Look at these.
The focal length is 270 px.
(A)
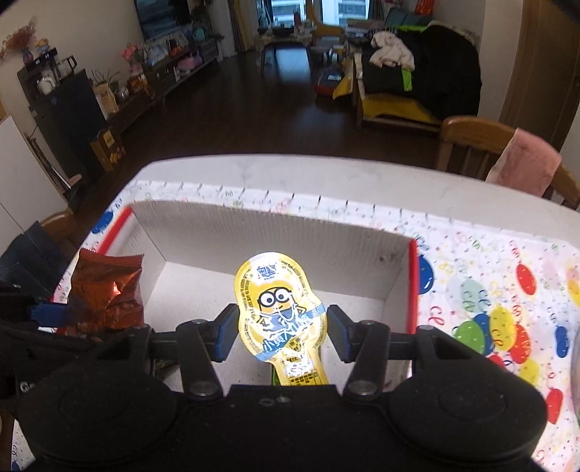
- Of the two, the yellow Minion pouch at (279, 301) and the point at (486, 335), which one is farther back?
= point at (486, 335)
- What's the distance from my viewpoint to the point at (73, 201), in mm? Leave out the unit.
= 1589
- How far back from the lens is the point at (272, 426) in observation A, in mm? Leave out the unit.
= 46
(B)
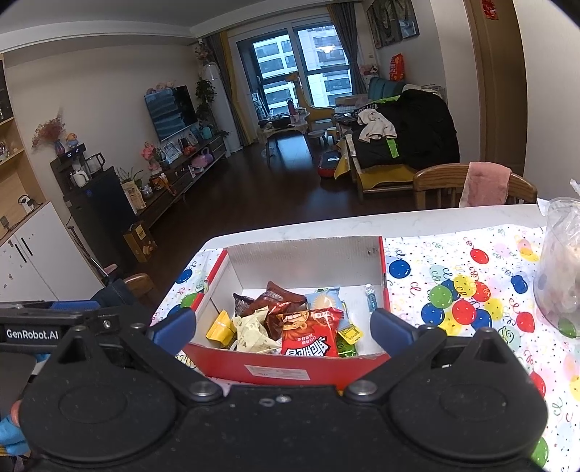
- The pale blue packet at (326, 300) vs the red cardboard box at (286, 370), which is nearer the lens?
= red cardboard box
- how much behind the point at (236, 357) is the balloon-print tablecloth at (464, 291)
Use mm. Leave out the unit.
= 87
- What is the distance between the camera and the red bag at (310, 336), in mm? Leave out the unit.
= 352
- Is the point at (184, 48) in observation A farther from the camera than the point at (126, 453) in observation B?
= yep
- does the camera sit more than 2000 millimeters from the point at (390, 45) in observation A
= nope
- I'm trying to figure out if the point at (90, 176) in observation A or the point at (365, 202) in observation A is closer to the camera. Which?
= point at (365, 202) in observation A
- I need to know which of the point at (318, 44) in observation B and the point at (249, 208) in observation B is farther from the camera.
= point at (318, 44) in observation B
